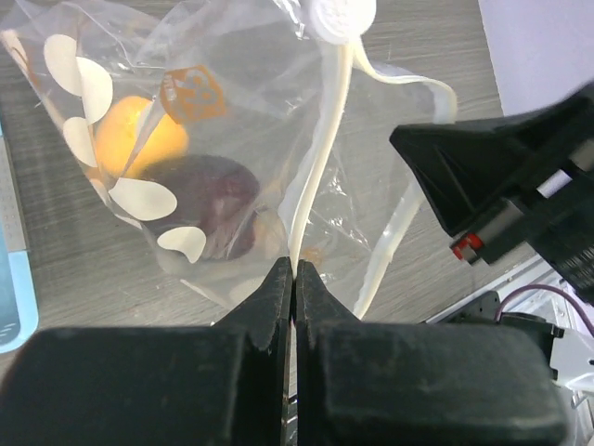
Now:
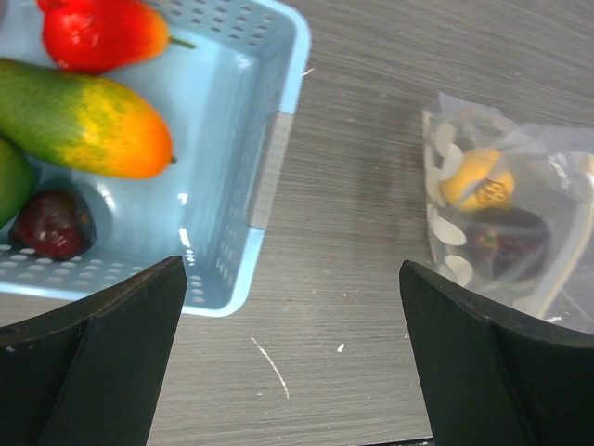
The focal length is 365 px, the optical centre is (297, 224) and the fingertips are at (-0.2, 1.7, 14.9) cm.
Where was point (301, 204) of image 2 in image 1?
[104, 214]
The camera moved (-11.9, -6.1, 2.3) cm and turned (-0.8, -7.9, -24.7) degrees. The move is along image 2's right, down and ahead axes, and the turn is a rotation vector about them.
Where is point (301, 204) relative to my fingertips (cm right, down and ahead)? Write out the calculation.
In image 1: (104, 214)
Lens distortion: small
Without the rotation = (104, 214) rotated by (0.8, 7.9, 24.7) degrees = (184, 145)
Parallax in x = 184 - 301 = -117 px
Pixels from centre = 184 - 297 = -113 px
Depth = (focal length * move right - pixels from centre * move ahead) / parallax = (365 * (-11.9) - (-113) * 2.3) / (-117) = (-4343.5 - (-259.9)) / (-117) = -4083.6 / (-117) = 34.9 cm
Right of the camera = (x - centre x) * depth / focal length = (301 - 297) * 34.9 / 365 = 0.4 cm
Down from the camera = (y - centre y) * depth / focal length = (204 - 224) * 34.9 / 365 = -1.9 cm
From the fingertips = (right, down, depth) - fingertips = (0.4, -1.9, 34.9) - (-0.2, 1.7, 14.9) = (0.6, -3.6, 20.0) cm
If I closed now, would that point be between the fingertips? no
